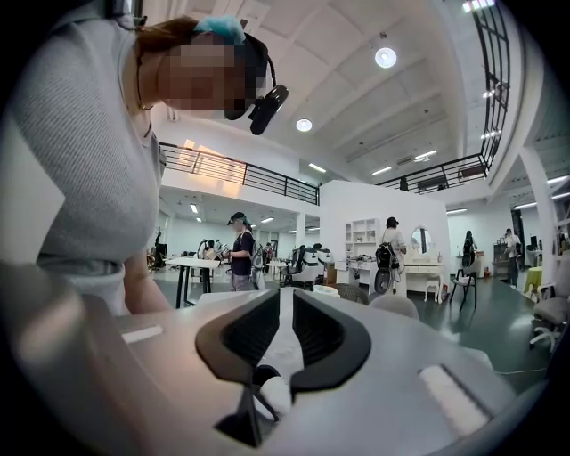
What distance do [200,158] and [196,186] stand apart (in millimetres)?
968

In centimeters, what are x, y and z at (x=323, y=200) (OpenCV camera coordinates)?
(131.4, -89.2, 491.1)

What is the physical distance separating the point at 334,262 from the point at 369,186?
8.066 feet

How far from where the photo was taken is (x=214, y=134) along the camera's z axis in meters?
3.543

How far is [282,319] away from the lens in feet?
1.738

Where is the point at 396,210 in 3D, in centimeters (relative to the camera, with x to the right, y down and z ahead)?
(255.8, -33.2, 268.6)

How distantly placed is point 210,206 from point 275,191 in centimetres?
262.5

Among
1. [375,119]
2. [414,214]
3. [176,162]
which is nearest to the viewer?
[414,214]

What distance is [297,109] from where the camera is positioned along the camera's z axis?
13.726 ft

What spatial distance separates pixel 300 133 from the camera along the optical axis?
5161 mm

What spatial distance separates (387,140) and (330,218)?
4.634m

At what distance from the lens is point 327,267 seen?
3655mm

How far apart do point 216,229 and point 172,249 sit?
2611mm

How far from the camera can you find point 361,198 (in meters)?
3.537

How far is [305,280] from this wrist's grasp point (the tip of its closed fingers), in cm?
186.7

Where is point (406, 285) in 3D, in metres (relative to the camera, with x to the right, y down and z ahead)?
(2.490, 1.286, 2.164)

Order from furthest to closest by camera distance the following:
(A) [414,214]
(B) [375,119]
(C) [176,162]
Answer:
(B) [375,119], (C) [176,162], (A) [414,214]

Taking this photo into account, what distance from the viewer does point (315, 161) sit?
18.257 feet

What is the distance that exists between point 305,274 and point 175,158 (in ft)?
14.514

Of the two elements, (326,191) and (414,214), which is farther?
(326,191)

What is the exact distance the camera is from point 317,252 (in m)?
3.885

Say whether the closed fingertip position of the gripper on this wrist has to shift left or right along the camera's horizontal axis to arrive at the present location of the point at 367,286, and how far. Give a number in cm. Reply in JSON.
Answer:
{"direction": "right", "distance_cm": 195.8}

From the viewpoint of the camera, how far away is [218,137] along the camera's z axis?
11.856 feet

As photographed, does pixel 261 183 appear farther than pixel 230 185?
Yes

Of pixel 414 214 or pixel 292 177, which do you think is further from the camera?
pixel 292 177

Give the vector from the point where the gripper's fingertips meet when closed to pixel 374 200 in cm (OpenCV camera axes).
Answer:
(227.0, -68.2, 307.7)

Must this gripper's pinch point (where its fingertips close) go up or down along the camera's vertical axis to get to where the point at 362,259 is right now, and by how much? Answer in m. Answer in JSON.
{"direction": "down", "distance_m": 0.786}
